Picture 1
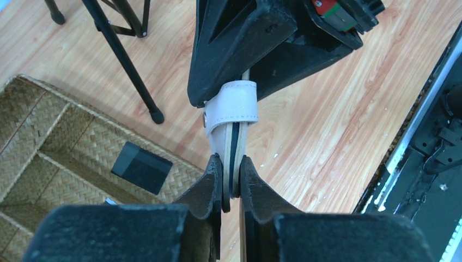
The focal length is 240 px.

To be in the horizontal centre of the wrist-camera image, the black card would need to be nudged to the right.
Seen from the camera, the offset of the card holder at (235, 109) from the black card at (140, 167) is 14.6 cm to the right, 6.5 cm up and 24.0 cm back.
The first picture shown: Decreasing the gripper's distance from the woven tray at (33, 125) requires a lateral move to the left.
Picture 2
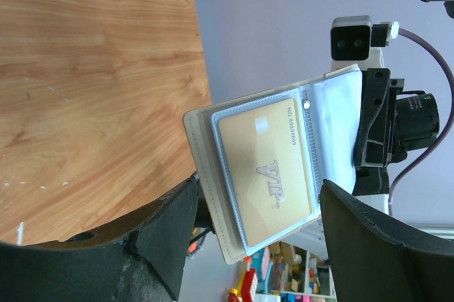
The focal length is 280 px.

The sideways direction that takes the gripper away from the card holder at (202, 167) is right.
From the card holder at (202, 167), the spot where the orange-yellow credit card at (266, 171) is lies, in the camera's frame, 3.6 cm to the right, 0.3 cm down and 1.8 cm forward.
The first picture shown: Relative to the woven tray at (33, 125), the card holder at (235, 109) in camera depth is closer.
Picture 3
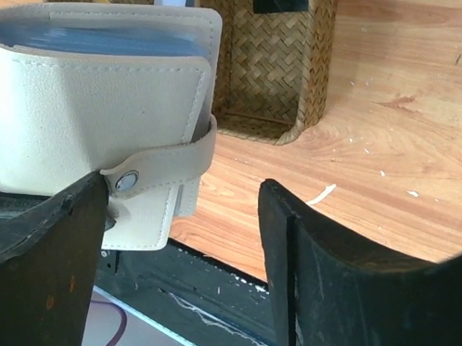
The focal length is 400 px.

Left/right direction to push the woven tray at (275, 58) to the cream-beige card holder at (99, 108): left.
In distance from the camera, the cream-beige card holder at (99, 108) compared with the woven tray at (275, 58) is closer.
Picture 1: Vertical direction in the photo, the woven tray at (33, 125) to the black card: down.
